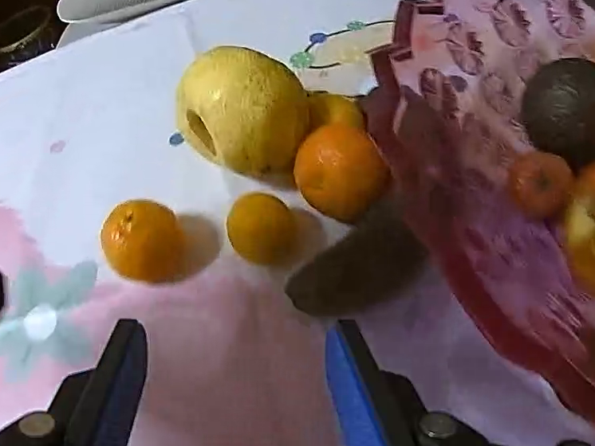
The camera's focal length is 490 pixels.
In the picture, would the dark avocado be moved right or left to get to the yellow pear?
Left.
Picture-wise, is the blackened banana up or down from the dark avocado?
Down.
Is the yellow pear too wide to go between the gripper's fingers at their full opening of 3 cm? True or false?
True.
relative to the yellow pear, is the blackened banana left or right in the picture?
Right.
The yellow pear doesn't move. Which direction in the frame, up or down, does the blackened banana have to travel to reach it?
Up.
